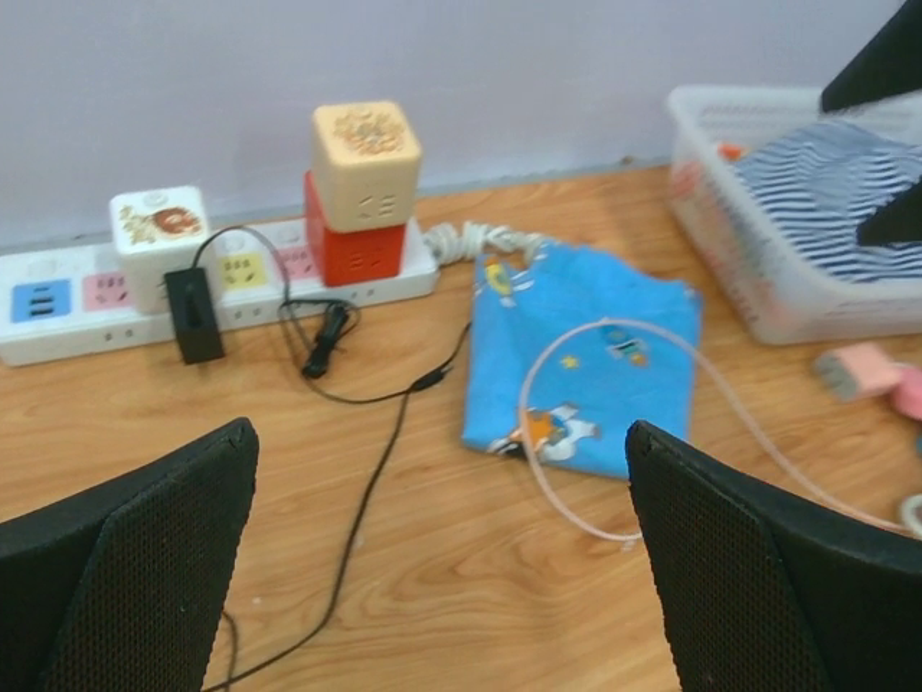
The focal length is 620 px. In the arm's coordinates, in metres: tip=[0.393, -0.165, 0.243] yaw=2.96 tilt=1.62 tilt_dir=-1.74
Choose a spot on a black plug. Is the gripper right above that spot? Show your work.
Black plug: pixel (193, 317)
Spot straight below the gripper: (383, 688)
Error right in the picture ≈ -0.129 m
Error up in the picture ≈ 0.169 m
Picture right, in the arm's axes = (cos(yaw), sin(yaw)) = (cos(2.96), sin(2.96)) = (-0.984, 0.181)
Picture up, in the arm's axes = (-sin(yaw), cos(yaw)) = (-0.181, -0.984)
Move = error right · picture right + error up · picture up = -0.129 · (-0.984, 0.181) + 0.169 · (-0.181, -0.984) = (0.096, -0.190) m
New position = tip + move = (0.393, -0.165) + (0.096, -0.190) = (0.489, -0.355) m
Length of the move = √(0.096² + (-0.190)²) = 0.213 m
Lined up (within 0.02 m)? 0.213 ≥ 0.02, so no
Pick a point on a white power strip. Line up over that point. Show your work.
White power strip: pixel (62, 316)
Spot straight below the gripper: (383, 688)
Error right in the picture ≈ -0.226 m
Error up in the picture ≈ 0.193 m
Picture right, in the arm's axes = (cos(yaw), sin(yaw)) = (cos(2.96), sin(2.96)) = (-0.984, 0.181)
Picture up, in the arm's axes = (-sin(yaw), cos(yaw)) = (-0.181, -0.984)
Move = error right · picture right + error up · picture up = -0.226 · (-0.984, 0.181) + 0.193 · (-0.181, -0.984) = (0.187, -0.231) m
New position = tip + move = (0.393, -0.165) + (0.187, -0.231) = (0.580, -0.396) m
Length of the move = √(0.187² + (-0.231)²) = 0.297 m
Lined up to begin with (within 0.02 m)? 0.297 ≥ 0.02, so no
